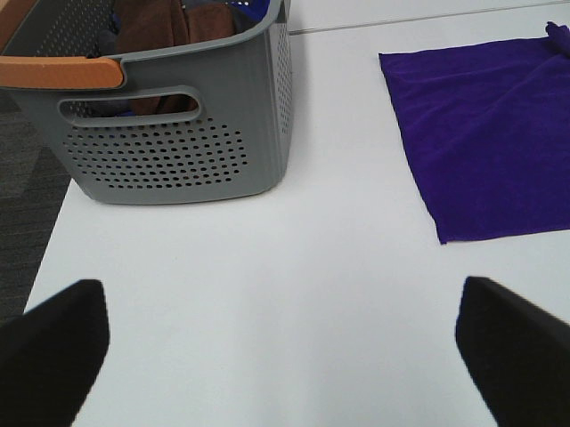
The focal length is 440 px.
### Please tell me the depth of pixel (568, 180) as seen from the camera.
44.0 cm.

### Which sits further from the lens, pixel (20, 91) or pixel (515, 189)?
Pixel (515, 189).

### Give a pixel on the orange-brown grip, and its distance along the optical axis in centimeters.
(58, 72), 33.4 cm

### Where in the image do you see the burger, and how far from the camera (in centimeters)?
Burger not found.

